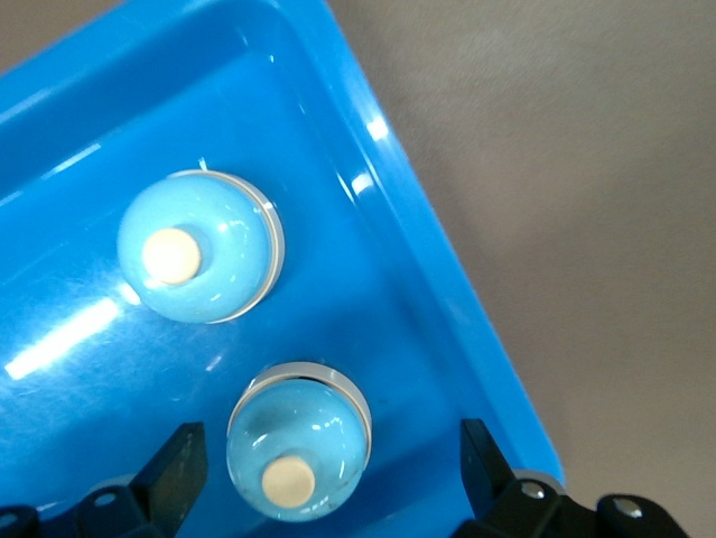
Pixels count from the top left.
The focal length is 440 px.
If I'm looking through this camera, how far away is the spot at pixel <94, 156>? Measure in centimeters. 18.9 cm
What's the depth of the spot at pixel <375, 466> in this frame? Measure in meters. 0.211 m
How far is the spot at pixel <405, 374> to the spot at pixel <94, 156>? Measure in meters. 0.170 m
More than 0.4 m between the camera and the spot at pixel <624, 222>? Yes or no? No
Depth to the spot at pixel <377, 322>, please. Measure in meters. 0.200 m
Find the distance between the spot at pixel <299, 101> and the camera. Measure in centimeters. 18.5 cm
